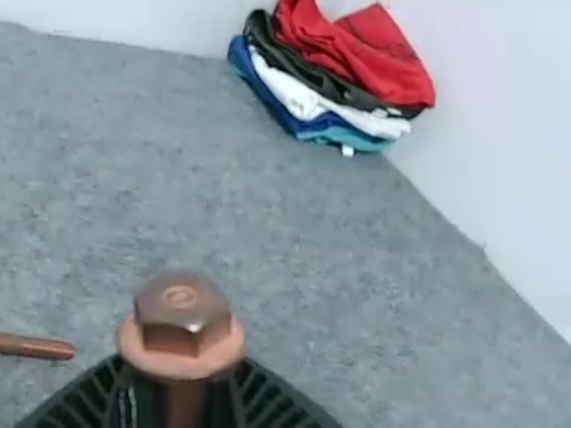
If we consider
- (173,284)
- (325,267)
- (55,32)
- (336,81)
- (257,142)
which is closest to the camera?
(173,284)

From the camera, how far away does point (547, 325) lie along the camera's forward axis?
687 millimetres

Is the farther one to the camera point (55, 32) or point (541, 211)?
point (541, 211)

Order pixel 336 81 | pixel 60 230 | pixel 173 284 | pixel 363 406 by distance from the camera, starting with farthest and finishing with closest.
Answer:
pixel 336 81
pixel 363 406
pixel 60 230
pixel 173 284

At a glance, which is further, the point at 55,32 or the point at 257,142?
the point at 257,142

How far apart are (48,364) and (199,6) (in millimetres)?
451

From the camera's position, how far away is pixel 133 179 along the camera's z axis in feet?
1.563

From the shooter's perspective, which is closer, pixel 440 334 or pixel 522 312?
pixel 440 334

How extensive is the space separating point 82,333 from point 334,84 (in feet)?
1.364

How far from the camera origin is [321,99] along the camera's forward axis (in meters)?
0.674

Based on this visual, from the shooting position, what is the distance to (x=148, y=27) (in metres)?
0.647

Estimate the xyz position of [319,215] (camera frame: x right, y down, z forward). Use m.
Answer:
(0.030, 0.001, 0.597)

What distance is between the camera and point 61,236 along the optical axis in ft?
1.284

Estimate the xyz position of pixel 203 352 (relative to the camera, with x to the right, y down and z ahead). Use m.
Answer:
(-0.014, 0.023, 0.111)

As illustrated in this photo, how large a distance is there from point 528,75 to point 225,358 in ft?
2.124

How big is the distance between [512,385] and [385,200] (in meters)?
0.220

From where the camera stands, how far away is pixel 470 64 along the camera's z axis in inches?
28.55

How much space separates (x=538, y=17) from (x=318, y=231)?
311 mm

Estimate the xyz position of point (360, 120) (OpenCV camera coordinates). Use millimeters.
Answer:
(76, -96, 708)

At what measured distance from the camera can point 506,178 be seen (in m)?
0.712

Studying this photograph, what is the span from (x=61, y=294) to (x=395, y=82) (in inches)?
18.95

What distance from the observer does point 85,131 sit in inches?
19.24

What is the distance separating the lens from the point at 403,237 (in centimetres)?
65.5
